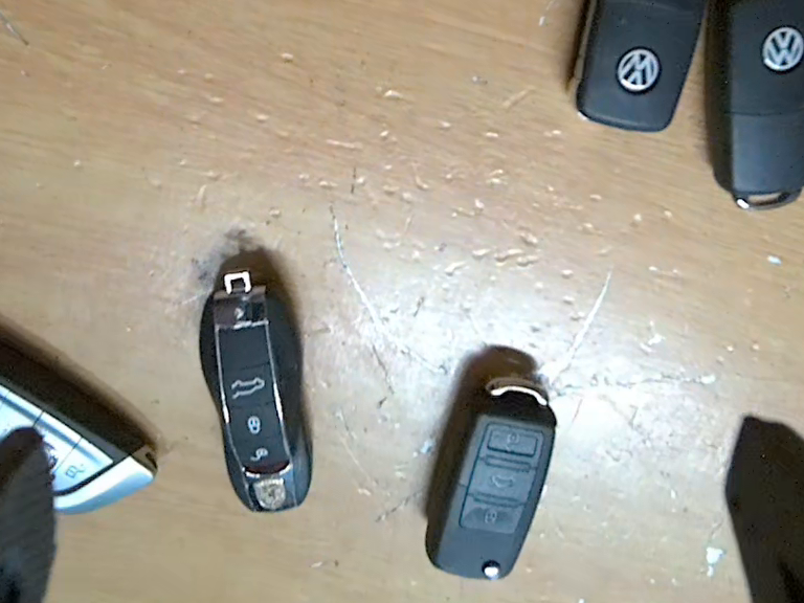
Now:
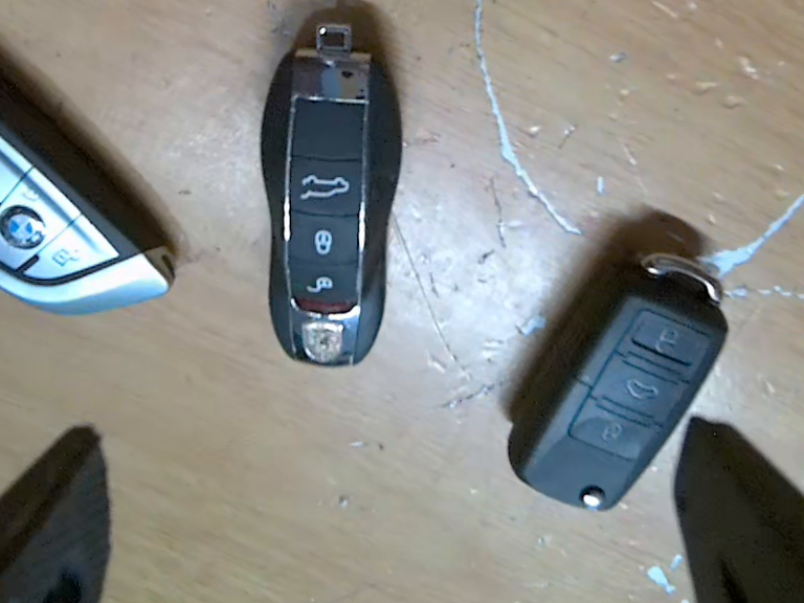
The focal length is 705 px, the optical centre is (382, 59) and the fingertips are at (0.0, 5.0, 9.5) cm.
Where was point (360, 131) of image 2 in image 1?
[265, 342]
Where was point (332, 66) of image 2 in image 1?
[240, 299]
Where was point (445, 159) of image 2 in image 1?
[336, 340]
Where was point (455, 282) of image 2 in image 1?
[364, 426]
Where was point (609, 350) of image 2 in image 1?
[474, 457]
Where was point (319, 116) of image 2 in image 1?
[235, 338]
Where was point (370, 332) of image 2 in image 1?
[305, 478]
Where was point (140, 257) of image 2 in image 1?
[129, 458]
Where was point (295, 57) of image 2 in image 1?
[214, 298]
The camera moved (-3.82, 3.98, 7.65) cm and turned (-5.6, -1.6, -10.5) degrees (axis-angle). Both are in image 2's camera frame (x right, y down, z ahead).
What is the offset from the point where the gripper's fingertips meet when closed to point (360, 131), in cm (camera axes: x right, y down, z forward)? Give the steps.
Match in image 1: (265, 342)
Lens distortion: small
Without the rotation = (265, 342) rotated by (5.6, 1.6, 10.5) degrees = (247, 241)
Disparity in x = 247 - 360 = -113 px
Pixels from centre = 247 - 382 = -135 px
Depth = (focal length * move right - pixels from centre * move ahead) / disparity = (705 * (-3.82) - (-135) * 7.65) / (-113) = (-2693.1 - (-1032.75)) / (-113) = -1660.35 / (-113) = 14.7 cm
Right of the camera = (x - centre x) * depth / focal length = (360 - 382) * 14.7 / 705 = -0.5 cm
Down from the camera = (y - centre y) * depth / focal length = (131 - 59) * 14.7 / 705 = 1.5 cm
From the fingertips = (right, down, depth) - fingertips = (-0.5, 1.5, 14.7) - (0.0, 5.0, 9.5) = (-0.5, -3.5, 5.2) cm
Would closing now pinch that exact spot? no
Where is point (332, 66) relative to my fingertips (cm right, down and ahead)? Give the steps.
Match in image 1: (240, 299)
Lens distortion: small, but non-square pixels can throw off triangulation
Depth: about 15.4 cm
Right of the camera = (x - centre x) * depth / focal length = (332 - 382) * 15.4 / 705 = -1.1 cm
Down from the camera = (y - centre y) * depth / focal length = (66 - 59) * 15.4 / 705 = 0.2 cm
From the fingertips = (right, down, depth) - fingertips = (-1.1, 0.2, 15.4) - (0.0, 5.0, 9.5) = (-1.1, -4.8, 5.9) cm
Would closing now pinch that exact spot? no
